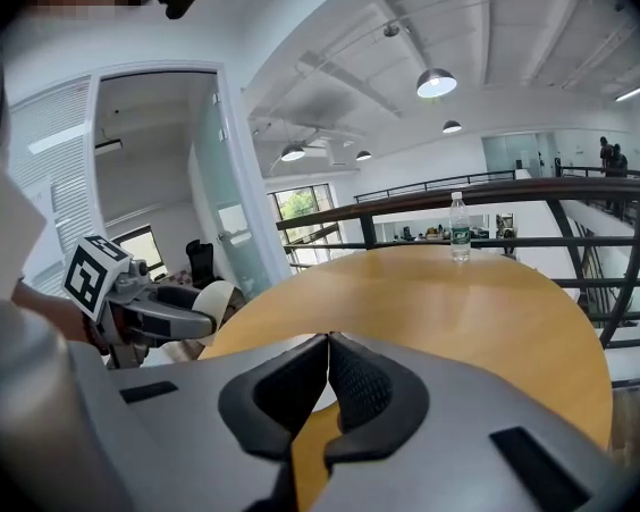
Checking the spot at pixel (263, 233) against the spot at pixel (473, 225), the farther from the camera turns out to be the spot at pixel (473, 225).
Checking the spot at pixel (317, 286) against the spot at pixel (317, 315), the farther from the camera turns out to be the spot at pixel (317, 286).
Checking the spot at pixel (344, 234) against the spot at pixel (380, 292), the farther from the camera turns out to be the spot at pixel (344, 234).
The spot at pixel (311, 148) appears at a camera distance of 379 cm.
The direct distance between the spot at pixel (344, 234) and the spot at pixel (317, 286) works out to 536 cm.
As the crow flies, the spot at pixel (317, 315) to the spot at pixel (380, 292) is 20 cm.
